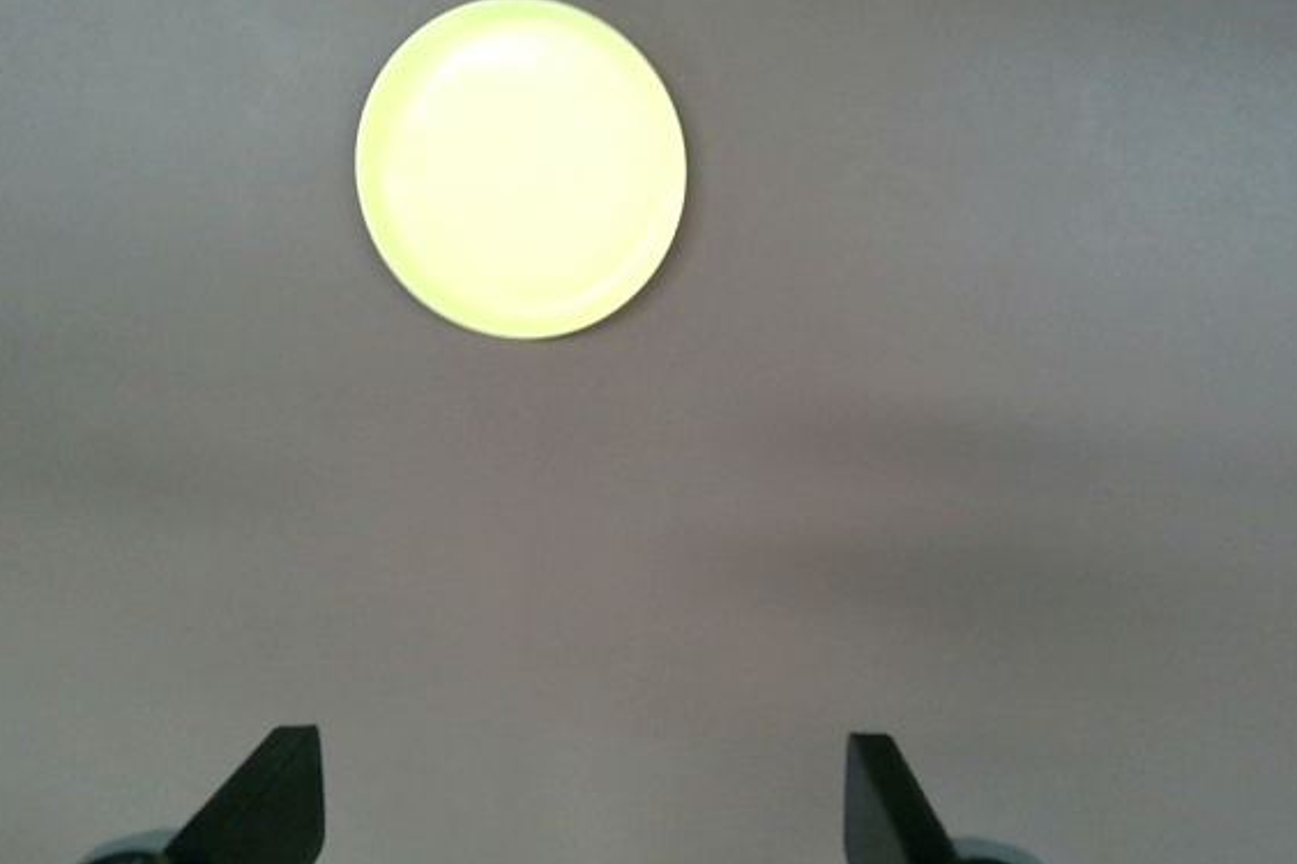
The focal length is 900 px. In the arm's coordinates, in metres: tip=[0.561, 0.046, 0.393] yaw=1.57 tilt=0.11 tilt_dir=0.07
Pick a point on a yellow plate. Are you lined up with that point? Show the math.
Yellow plate: pixel (521, 169)
Where the gripper would land: (624, 381)
Error right in the image ≈ -0.057 m
Error up in the image ≈ 0.125 m
Image right, in the arm's axes = (cos(yaw), sin(yaw)) = (cos(1.57), sin(1.57)) = (0.001, 1.000)
Image up, in the arm's axes = (-sin(yaw), cos(yaw)) = (-1.000, 0.001)
Move = error right · image right + error up · image up = -0.057 · (0.001, 1.000) + 0.125 · (-1.000, 0.001) = (-0.125, -0.057) m
New position = tip + move = (0.561, 0.046) + (-0.125, -0.057) = (0.436, -0.011) m
Distance to move = √((-0.125)² + (-0.057)²) = 0.137 m
Lined up (within 0.02 m)? 0.137 ≥ 0.02, so no
